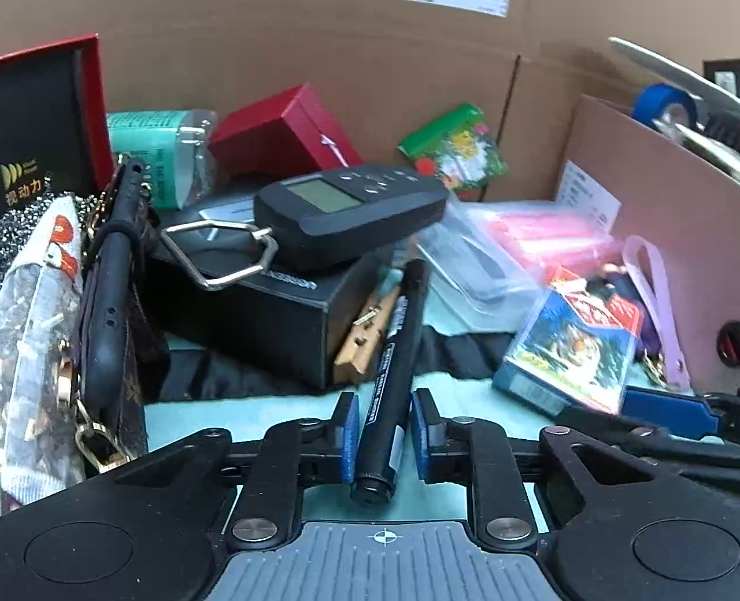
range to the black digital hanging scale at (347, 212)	16.6 centimetres
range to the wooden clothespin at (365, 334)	18.5 centimetres
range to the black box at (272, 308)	15.9 centimetres
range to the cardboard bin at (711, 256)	18.8 centimetres
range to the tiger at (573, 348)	18.9 centimetres
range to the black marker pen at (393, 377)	14.8 centimetres
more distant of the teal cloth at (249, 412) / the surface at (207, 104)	the surface at (207, 104)
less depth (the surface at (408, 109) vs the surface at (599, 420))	the surface at (599, 420)
